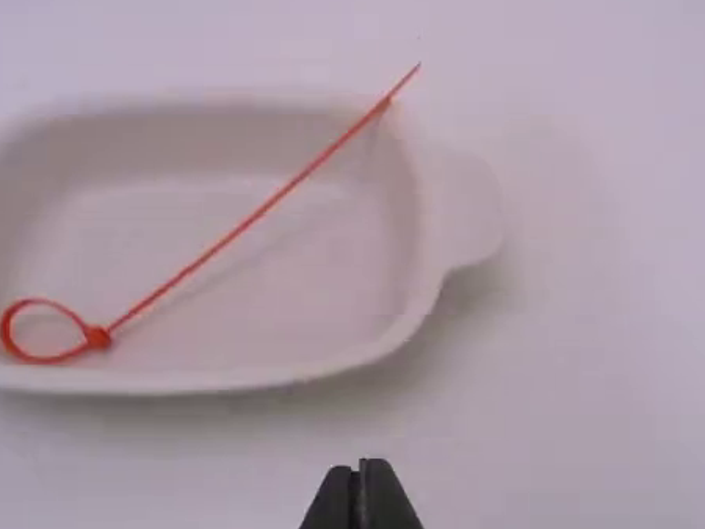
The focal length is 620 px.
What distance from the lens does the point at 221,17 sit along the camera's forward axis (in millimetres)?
387

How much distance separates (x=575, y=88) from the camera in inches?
13.20

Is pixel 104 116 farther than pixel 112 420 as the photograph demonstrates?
Yes

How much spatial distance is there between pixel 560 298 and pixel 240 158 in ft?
0.52

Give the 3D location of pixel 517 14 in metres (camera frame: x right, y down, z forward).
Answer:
(0.102, -0.155, 0.380)

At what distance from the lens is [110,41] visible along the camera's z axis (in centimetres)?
37.5

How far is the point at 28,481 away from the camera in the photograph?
21.5cm

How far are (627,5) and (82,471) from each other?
396mm

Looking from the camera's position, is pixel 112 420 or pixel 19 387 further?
pixel 112 420

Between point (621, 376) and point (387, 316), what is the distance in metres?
0.09

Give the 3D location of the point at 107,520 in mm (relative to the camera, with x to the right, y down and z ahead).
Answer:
(-83, 87, 206)

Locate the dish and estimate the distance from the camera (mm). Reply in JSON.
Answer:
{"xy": [462, 226], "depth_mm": 228}

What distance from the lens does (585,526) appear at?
0.657ft

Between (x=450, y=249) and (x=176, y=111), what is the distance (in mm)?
145

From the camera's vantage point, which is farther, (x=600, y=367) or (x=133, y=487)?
(x=600, y=367)

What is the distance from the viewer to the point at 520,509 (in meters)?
0.20

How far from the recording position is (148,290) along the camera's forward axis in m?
0.26

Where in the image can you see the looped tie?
(238, 226)

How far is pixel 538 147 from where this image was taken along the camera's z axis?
12.11 inches
